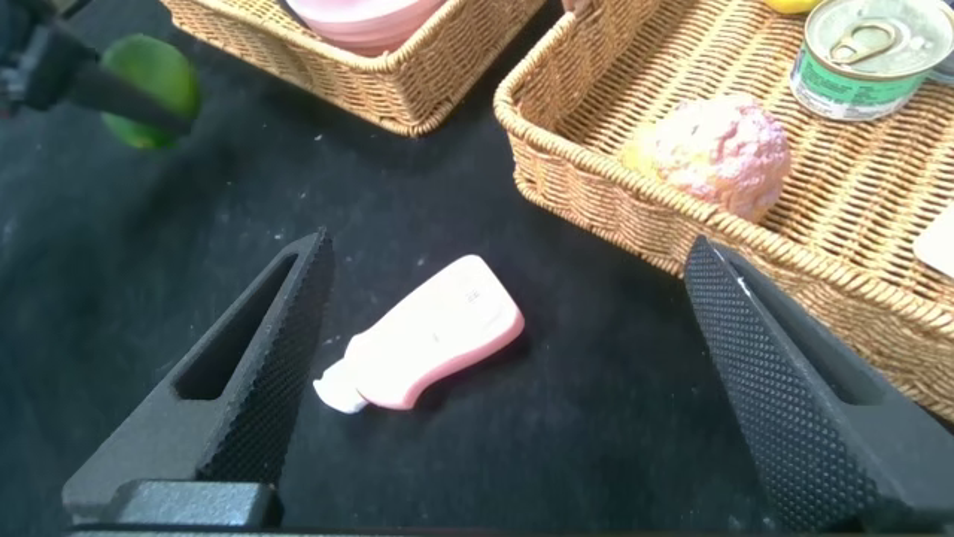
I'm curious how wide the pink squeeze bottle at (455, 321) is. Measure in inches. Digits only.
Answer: 1.8
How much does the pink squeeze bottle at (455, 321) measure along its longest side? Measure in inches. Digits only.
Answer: 4.4
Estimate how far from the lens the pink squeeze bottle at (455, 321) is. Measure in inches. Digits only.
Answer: 10.0
